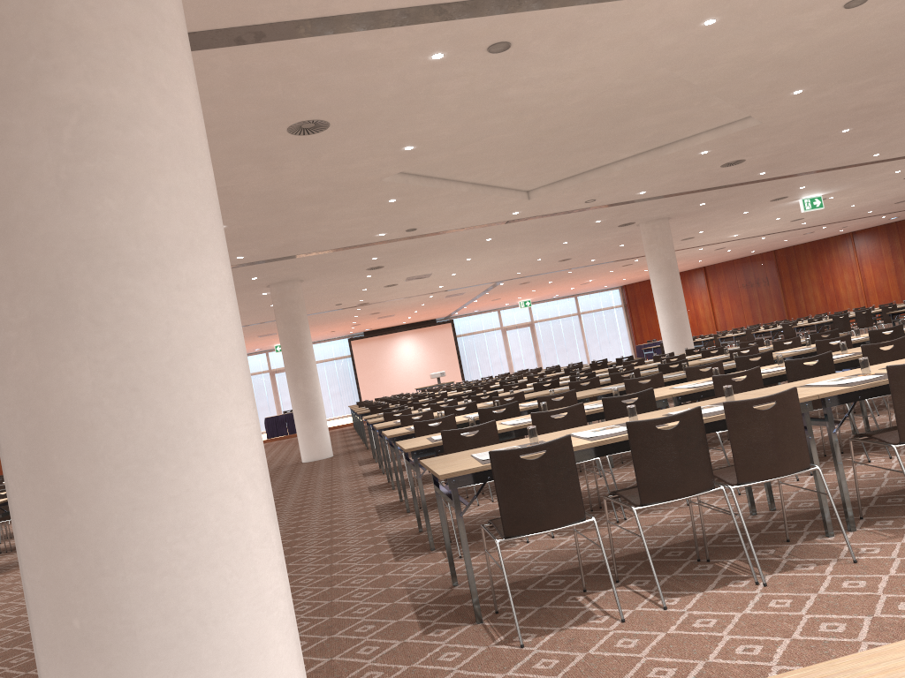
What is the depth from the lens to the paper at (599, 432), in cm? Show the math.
Edge pixels: (573, 436), (626, 426)
Physical span across the line of sight ≈ 32.4 cm
Apparent span = √((626 − 573)² + (436 − 426)²) = 54 px
Focal length ≈ 780 px
Distance = focal length × physical span / apparent span = 780 × 32.4 / 54 = 468.0 cm
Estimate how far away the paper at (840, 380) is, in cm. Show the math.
Edge pixels: (808, 386), (885, 374)
Physical span across the line of sight ≈ 49.8 cm
Apparent span = √((885 − 808)² + (386 − 374)²) = 78 px
Distance = focal length × physical span / apparent span = 780 × 49.8 / 78 = 498.0 cm
